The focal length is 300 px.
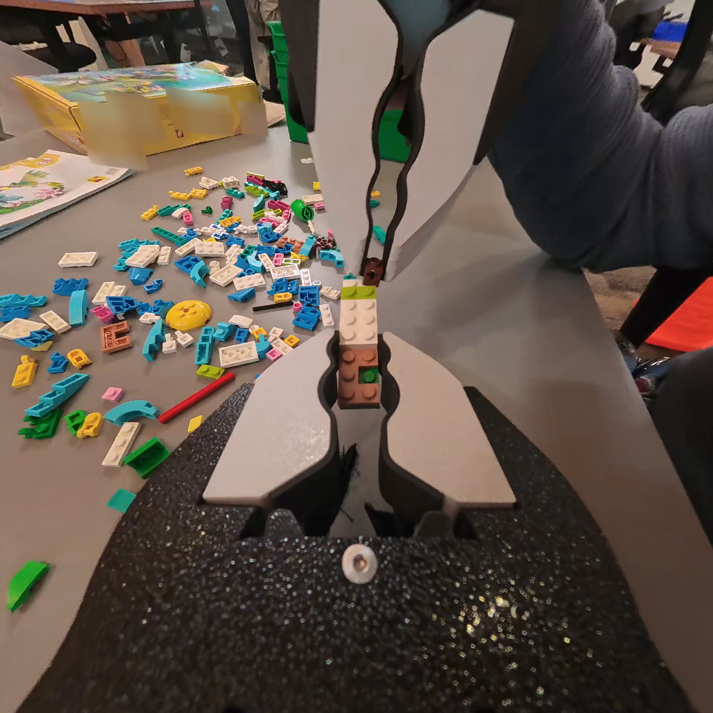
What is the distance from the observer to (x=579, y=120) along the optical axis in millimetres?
193

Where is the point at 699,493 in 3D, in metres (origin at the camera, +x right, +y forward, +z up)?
(0.205, 0.179, -0.082)

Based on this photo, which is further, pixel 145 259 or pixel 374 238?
pixel 374 238

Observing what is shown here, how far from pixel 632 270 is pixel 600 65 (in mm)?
2002

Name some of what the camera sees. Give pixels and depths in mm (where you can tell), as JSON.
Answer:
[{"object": "yellow cardboard box", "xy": [127, 111]}, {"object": "grey table", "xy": [482, 347], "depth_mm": 226}, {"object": "yellow dome", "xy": [189, 314], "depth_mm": 220}, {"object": "dark sleeve", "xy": [578, 154], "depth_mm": 209}, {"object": "red rod", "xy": [197, 397], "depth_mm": 180}]

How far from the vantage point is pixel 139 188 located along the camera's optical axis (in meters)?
0.352

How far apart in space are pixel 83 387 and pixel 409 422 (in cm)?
21.0

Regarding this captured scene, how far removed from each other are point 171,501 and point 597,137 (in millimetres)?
303

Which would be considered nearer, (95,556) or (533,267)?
(95,556)

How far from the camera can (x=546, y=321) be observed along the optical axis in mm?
248

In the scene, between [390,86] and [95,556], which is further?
[95,556]

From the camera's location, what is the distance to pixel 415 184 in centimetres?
11.5

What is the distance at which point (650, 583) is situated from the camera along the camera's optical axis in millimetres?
138

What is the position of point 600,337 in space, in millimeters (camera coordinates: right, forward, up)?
(195, 240, 16)

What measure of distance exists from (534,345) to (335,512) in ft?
0.619

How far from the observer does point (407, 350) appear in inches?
4.39

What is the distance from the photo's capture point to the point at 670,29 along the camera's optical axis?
2610mm

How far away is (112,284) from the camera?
0.237 metres
